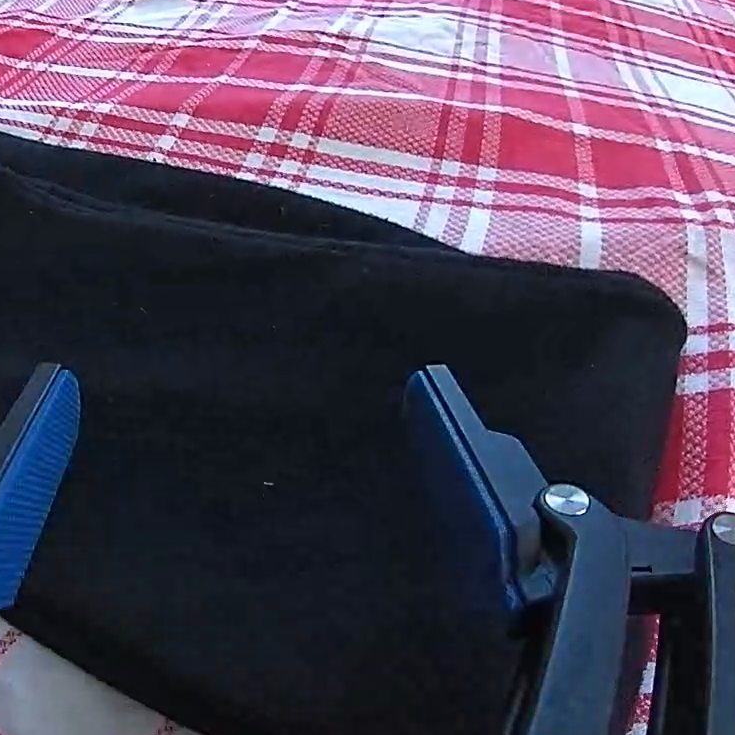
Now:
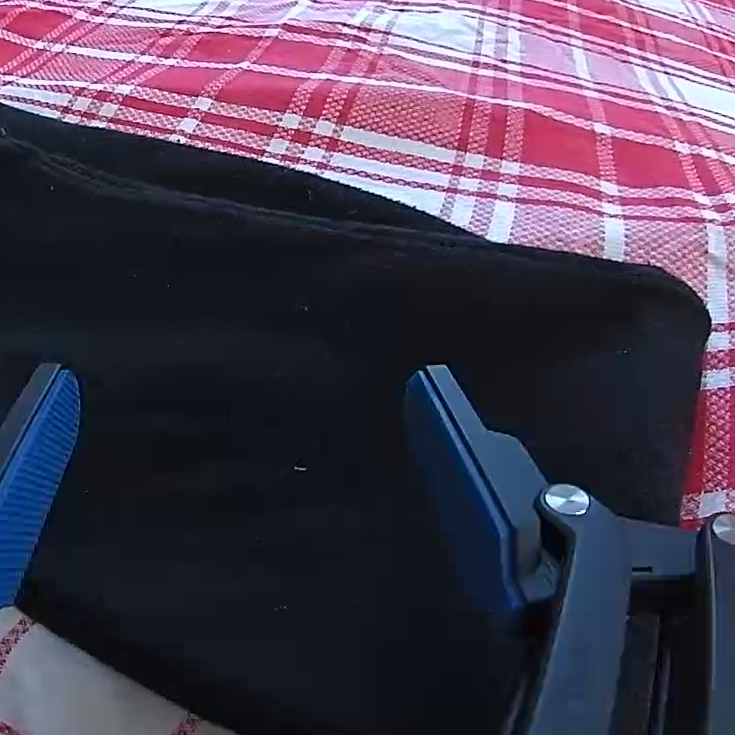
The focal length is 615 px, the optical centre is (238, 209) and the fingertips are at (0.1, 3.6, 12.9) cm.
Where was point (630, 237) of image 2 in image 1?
[607, 241]
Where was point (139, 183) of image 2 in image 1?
[118, 205]
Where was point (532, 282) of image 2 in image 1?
[504, 292]
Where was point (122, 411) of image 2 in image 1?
[113, 422]
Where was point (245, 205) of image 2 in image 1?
[220, 224]
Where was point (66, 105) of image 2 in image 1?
[47, 126]
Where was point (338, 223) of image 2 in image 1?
[310, 240]
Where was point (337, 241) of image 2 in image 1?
[311, 257]
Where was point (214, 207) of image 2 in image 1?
[190, 227]
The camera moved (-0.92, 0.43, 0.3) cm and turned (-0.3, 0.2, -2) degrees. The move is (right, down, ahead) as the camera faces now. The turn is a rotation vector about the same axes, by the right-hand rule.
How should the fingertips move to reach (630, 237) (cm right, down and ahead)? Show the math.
In image 1: (607, 241)
Lens distortion: too large to triangulate
Depth ≈ 17.4 cm
Right of the camera ≈ 13.0 cm
Down from the camera ≈ 0.9 cm
Offset = (right, down, depth) - fingertips = (13.0, 0.9, 17.4) - (0.1, 3.6, 12.9) = (12.9, -2.7, 4.5) cm
Between the fingers? no
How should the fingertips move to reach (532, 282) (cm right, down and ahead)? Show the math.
In image 1: (504, 292)
Lens distortion: too large to triangulate
Depth ≈ 13.6 cm
Right of the camera ≈ 7.1 cm
Down from the camera ≈ 1.8 cm
Offset = (right, down, depth) - fingertips = (7.1, 1.8, 13.6) - (0.1, 3.6, 12.9) = (7.0, -1.8, 0.7) cm
Between the fingers? no
